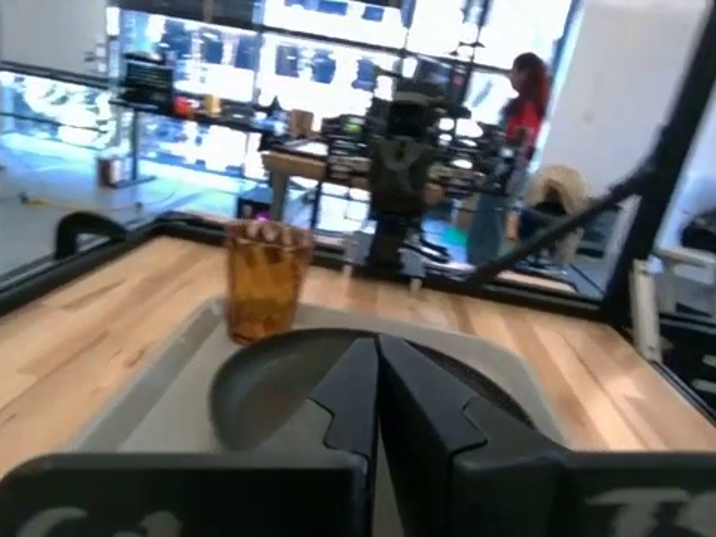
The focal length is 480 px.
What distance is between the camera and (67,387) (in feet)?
1.25

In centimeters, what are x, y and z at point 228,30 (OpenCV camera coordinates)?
(-107.3, -197.4, 395.5)

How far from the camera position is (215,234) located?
2.631 feet

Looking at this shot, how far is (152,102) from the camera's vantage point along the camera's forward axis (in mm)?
3993

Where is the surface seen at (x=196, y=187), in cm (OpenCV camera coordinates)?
(-147.9, -74.1, 433.6)

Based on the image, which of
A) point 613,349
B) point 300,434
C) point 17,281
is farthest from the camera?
point 613,349

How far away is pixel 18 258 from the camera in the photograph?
2599 millimetres

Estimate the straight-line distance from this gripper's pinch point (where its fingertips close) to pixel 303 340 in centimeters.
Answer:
34.7

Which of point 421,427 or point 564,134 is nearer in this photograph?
point 421,427

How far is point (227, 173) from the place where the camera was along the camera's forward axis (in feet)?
14.18

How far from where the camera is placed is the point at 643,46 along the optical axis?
3725mm

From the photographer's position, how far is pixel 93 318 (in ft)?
1.62

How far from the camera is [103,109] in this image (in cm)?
421.9

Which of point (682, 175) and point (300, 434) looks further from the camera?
point (682, 175)

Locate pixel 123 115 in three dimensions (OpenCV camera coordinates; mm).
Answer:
(-2121, -1380, 4236)

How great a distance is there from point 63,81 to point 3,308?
4669 mm

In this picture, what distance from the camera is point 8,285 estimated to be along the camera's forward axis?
19.47 inches

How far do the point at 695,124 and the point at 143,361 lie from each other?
76.4 cm

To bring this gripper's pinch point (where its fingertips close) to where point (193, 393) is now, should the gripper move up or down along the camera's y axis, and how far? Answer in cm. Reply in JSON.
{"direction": "down", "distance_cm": 8.6}

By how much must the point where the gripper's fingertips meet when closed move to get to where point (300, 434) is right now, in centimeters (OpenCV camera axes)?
(-1.1, 0.1, -4.7)

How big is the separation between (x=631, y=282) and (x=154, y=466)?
0.82 meters

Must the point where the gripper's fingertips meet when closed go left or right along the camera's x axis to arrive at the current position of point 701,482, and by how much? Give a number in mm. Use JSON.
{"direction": "right", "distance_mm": 22}

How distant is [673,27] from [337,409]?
15.242ft

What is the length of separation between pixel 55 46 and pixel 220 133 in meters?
1.63

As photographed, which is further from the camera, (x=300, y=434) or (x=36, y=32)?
(x=36, y=32)

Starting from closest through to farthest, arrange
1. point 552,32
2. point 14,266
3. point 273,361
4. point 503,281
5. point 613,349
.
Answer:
point 273,361 < point 613,349 < point 503,281 < point 14,266 < point 552,32

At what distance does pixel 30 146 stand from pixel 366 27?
10.700ft
